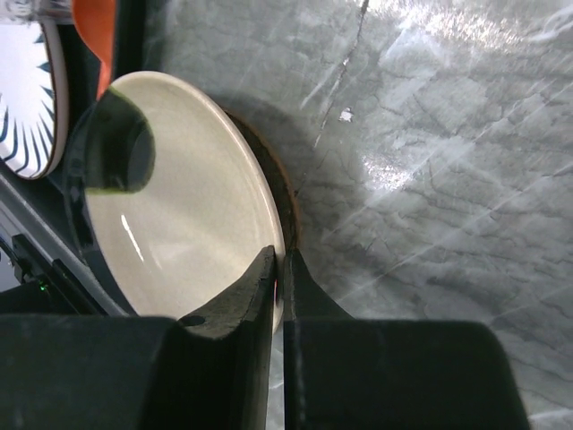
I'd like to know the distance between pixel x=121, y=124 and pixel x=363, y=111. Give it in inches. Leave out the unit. 5.2
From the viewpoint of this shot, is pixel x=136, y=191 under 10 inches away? Yes
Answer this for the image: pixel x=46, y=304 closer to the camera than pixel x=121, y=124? No
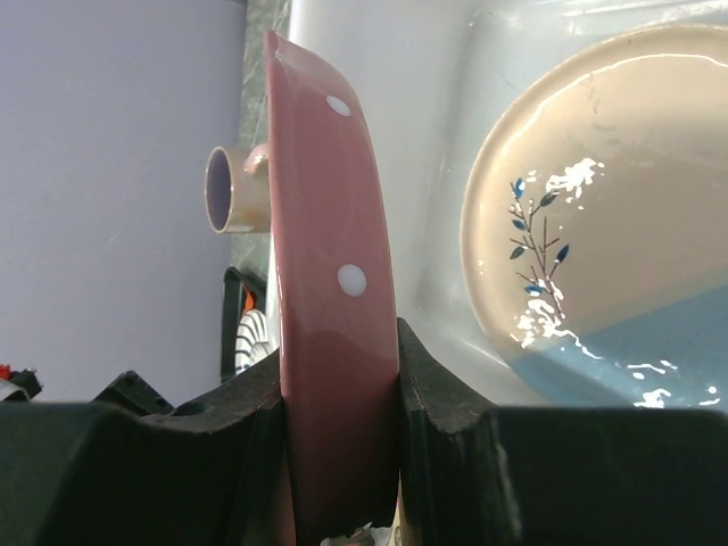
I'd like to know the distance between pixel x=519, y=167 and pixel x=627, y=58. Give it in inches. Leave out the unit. 3.2
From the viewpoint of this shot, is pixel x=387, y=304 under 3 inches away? No
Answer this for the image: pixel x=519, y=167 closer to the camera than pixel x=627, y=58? No
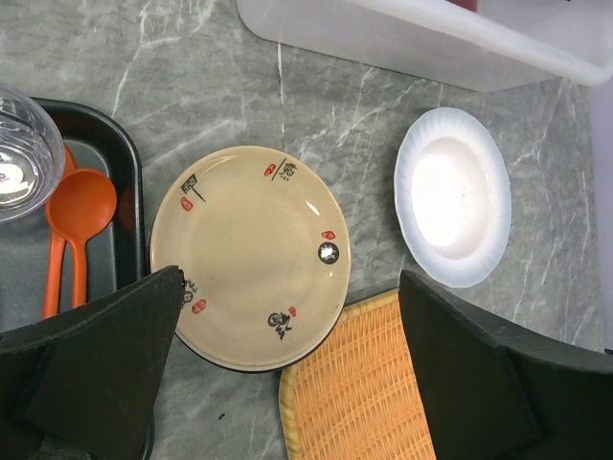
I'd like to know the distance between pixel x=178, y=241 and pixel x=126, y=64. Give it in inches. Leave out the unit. 5.1
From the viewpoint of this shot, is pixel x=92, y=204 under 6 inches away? No
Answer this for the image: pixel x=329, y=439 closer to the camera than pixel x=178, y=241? No
